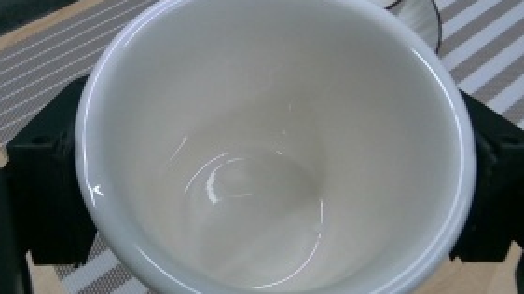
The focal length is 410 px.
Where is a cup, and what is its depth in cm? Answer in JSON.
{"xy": [276, 140], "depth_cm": 11.5}
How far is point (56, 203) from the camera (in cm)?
7.6
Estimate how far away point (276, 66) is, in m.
0.103
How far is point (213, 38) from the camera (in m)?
0.097
